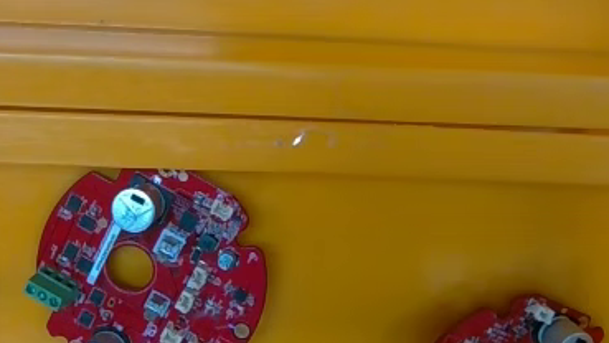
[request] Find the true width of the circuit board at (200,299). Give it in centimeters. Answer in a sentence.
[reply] Width-wise, the circuit board at (200,299) comes in at 9.1 cm.
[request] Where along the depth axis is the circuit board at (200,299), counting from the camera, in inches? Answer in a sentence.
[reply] In camera coordinates, the circuit board at (200,299) has a depth of 10.0 in.
